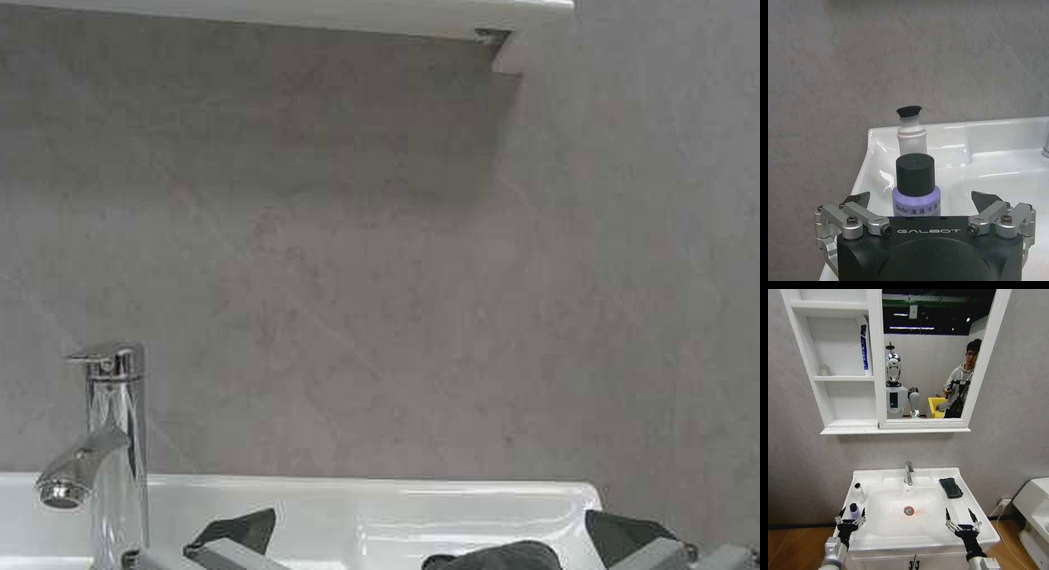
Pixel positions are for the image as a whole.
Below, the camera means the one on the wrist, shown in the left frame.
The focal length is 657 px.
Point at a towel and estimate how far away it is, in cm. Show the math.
Position in the image: (493, 563)
Opposite edges: (426, 560), (558, 560)
Size in pixels = 558 - 426 = 132 px
Actual size ≈ 10.6 cm
Depth = focal length × actual size / size in pixels = 657 × 10.6 / 132 = 52.8 cm
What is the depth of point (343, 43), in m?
0.550
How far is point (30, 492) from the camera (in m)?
0.553
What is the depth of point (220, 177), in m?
0.556
